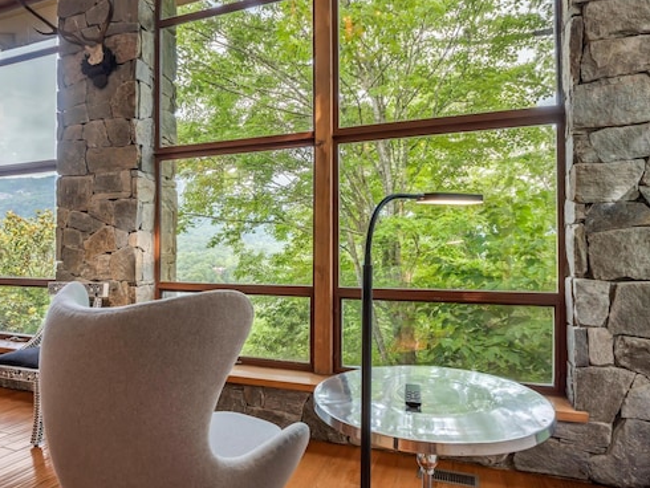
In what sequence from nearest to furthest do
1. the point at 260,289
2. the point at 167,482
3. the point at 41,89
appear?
the point at 167,482 → the point at 260,289 → the point at 41,89

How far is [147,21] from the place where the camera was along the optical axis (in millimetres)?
3145

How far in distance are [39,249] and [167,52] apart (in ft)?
6.53

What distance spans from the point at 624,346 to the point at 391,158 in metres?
1.57

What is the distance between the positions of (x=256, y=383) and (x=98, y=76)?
2544 mm

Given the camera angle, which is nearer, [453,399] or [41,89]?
[453,399]

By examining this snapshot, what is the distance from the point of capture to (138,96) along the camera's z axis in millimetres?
3033

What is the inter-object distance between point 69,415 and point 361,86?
7.99 ft

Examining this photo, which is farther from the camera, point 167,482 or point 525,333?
point 525,333

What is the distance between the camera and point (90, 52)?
3078 mm

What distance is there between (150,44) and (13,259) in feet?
7.27

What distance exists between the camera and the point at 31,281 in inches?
135

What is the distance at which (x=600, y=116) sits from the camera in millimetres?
2165

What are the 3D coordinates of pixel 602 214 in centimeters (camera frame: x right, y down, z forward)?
(134, -14, 215)

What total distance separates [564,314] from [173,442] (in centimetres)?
215

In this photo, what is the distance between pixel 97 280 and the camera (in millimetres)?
3037

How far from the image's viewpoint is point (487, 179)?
251 centimetres

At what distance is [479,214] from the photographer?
250 cm

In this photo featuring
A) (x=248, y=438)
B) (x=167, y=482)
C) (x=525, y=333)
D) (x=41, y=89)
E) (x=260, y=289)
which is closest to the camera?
(x=167, y=482)

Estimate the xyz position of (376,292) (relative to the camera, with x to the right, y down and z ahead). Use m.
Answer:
(0.31, 0.30, 2.62)

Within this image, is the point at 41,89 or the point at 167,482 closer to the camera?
the point at 167,482

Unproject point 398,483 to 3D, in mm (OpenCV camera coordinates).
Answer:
(365, 1206, 2109)

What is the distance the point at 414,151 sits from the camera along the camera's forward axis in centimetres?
266
